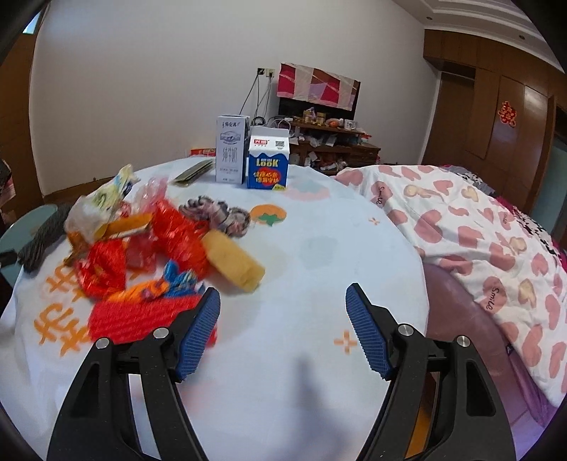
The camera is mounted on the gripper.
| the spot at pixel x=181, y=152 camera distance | 1.89 m |
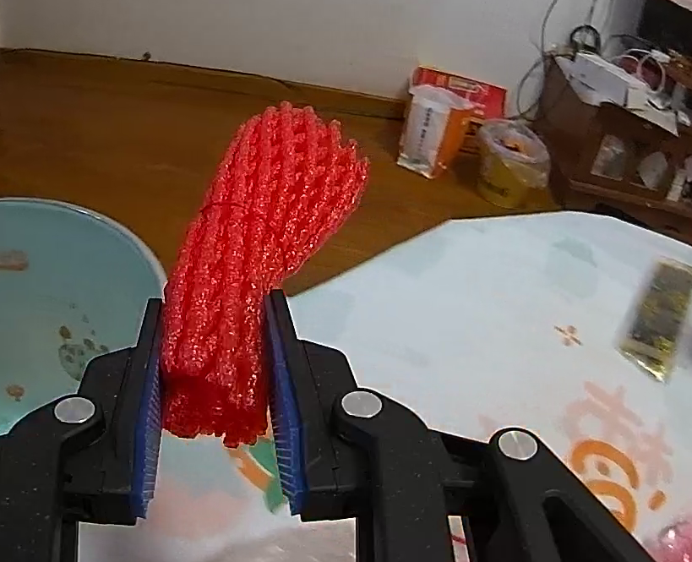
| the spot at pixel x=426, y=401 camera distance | 0.25 m |
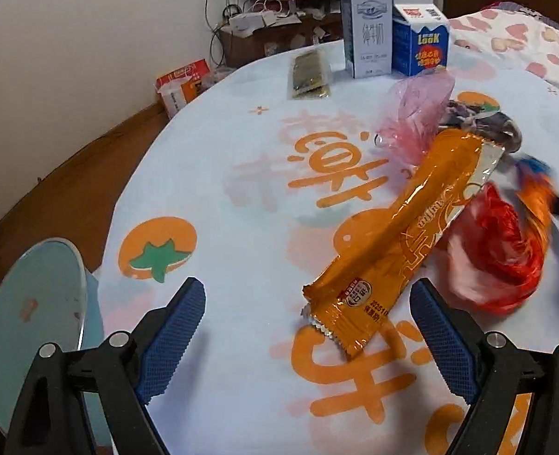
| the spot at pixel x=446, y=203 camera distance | 0.13 m |
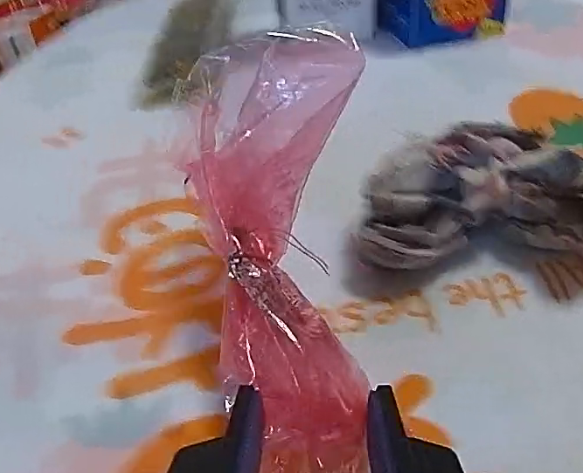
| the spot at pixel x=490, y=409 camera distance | 0.15 m |
